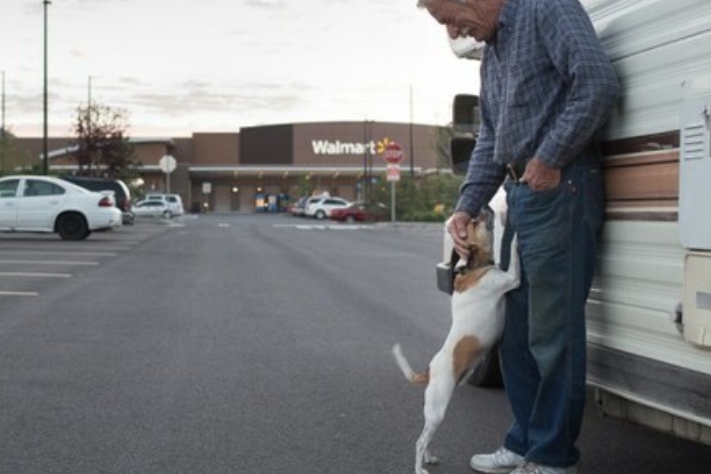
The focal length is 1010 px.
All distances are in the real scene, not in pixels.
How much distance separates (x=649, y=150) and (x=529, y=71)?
0.59 metres

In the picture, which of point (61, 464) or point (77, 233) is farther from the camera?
point (77, 233)

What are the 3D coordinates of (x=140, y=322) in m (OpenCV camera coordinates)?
(-2.00, 0.79, 9.44)

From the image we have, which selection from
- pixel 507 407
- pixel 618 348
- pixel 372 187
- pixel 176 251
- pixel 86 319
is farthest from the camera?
pixel 372 187

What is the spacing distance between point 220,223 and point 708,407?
45839 millimetres

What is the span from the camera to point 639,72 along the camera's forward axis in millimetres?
3739

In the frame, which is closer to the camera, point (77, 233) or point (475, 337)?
point (475, 337)

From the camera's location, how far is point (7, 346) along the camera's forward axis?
786 cm

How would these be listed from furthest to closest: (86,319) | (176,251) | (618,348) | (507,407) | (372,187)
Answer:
(372,187) → (176,251) → (86,319) → (507,407) → (618,348)

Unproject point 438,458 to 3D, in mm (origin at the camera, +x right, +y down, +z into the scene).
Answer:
(382, 1021, 4661)

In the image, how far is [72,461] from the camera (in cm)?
459

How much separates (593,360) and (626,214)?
2.17 ft

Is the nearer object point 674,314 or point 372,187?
point 674,314

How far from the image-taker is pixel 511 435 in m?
4.44

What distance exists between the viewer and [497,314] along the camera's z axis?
14.2 feet

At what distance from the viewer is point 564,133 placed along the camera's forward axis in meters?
3.77

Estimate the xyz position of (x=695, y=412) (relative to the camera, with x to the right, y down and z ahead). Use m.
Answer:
(1.15, 0.59, 3.41)

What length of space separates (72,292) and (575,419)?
30.0 feet

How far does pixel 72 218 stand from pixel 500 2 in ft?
67.2

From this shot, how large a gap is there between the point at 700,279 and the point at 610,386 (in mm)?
853

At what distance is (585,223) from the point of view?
3938 millimetres

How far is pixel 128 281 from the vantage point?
13.8 meters

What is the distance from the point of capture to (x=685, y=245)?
3.38m
